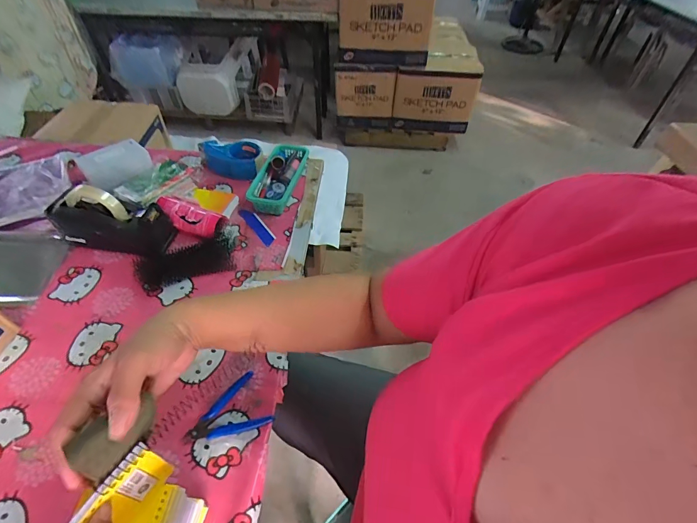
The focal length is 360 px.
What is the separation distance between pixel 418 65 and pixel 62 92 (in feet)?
5.80

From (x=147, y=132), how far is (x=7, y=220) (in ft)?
1.85

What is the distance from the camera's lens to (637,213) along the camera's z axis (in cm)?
18.9

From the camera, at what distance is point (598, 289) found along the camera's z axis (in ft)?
0.61

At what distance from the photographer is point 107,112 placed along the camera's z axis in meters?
1.09

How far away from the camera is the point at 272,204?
2.583 ft

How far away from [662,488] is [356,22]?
2.00 meters

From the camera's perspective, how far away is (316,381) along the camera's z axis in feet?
1.89

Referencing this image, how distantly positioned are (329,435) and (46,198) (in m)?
0.77

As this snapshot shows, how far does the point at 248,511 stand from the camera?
1.475 feet

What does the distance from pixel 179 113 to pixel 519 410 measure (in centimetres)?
238.1

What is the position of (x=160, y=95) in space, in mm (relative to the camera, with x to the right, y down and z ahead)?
(-1061, -933, 2012)

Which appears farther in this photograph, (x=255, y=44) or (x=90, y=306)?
(x=255, y=44)

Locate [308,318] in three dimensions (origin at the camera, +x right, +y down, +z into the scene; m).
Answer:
(-0.043, 0.061, 0.387)

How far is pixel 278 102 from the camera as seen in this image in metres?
2.02

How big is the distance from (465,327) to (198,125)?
2.32 m

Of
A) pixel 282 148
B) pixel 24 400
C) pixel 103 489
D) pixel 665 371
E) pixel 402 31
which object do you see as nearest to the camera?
pixel 665 371

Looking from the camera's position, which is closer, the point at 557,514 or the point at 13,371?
the point at 557,514

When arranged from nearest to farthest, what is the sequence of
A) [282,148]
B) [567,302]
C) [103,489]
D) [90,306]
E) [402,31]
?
[567,302] < [103,489] < [90,306] < [282,148] < [402,31]

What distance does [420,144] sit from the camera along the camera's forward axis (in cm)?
203.9

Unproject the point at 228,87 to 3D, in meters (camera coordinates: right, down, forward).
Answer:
(-0.657, -0.953, 1.962)

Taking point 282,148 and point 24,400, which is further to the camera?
point 282,148

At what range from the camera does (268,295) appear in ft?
1.26
